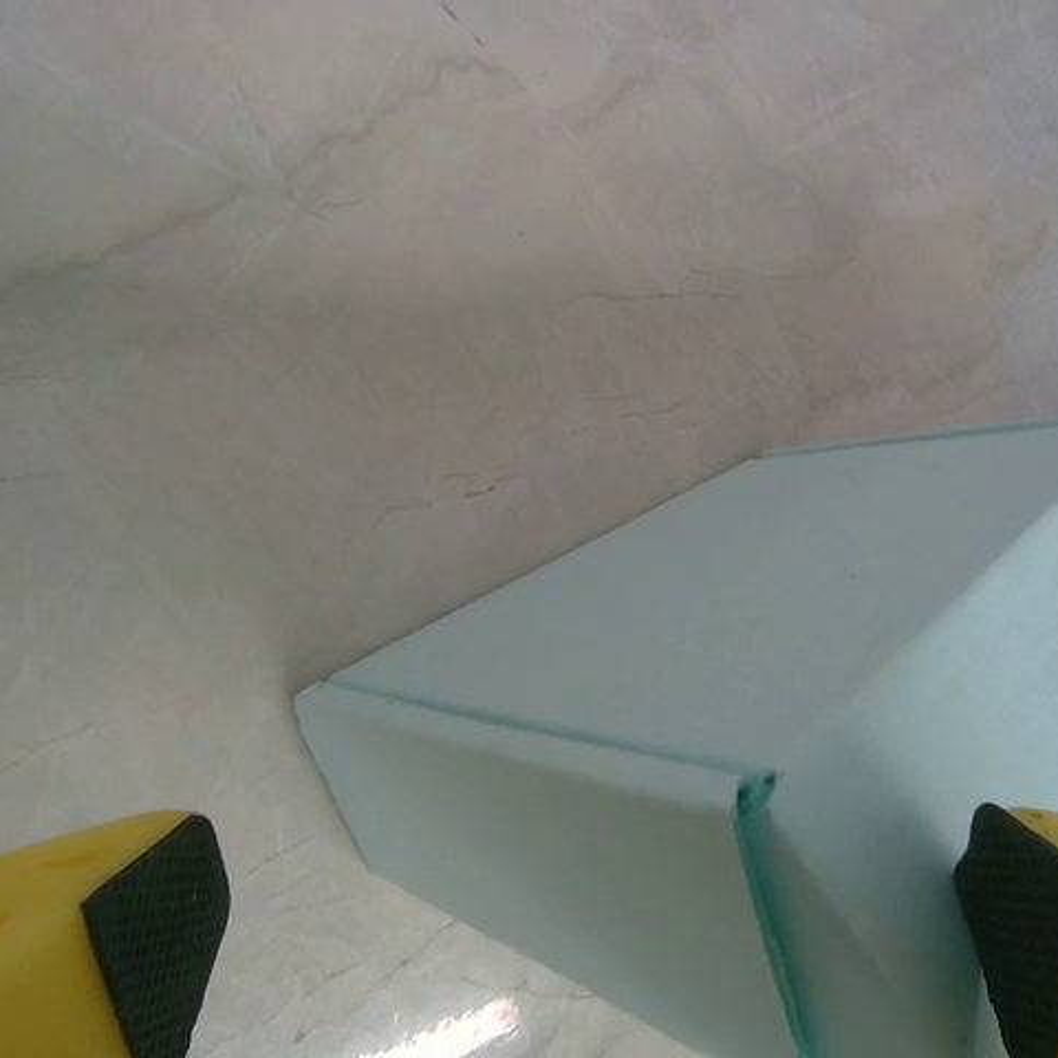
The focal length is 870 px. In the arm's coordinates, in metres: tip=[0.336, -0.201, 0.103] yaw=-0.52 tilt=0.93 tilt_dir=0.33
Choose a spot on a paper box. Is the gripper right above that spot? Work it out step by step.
Paper box: pixel (693, 761)
Going straight down, the gripper lands at: (275, 794)
Offset right in the image: about 0.009 m
Offset up in the image: about 0.010 m
Image right, in the arm's axes = (cos(yaw), sin(yaw)) = (cos(-0.52), sin(-0.52)) = (0.868, -0.497)
Image up, in the arm's axes = (-sin(yaw), cos(yaw)) = (0.497, 0.868)
Move = offset right * image right + offset up * image up = 0.009 * (0.868, -0.497) + 0.010 * (0.497, 0.868) = (0.013, 0.004) m
New position = tip + move = (0.336, -0.201) + (0.013, 0.004) = (0.349, -0.197) m
Distance to move = sqrt(0.013^2 + 0.004^2) = 0.014 m
Lined up (within 0.02 m)? 0.014 < 0.02, so yes
